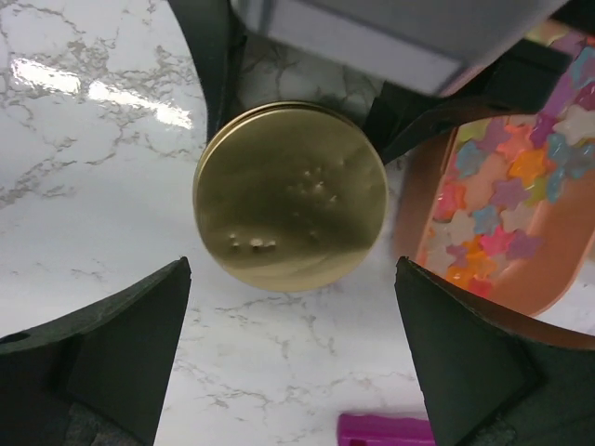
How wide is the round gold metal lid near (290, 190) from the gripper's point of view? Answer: It measures about 8.0 centimetres.
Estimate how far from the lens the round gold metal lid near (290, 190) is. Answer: About 15.0 centimetres from the camera.
